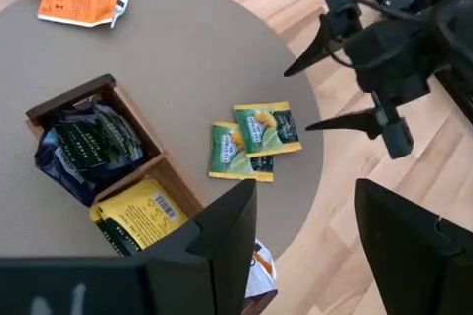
Q1. Is the yellow-green tea sachet seen at (263,118) beyond where the jaws end up after a 20 inches advance along their pointing direction? (Y/N)
A1. N.

Q2. Relative to my gripper, is the yellow-green tea sachet seen at (263,118) on the left or the right?
A2. Left.

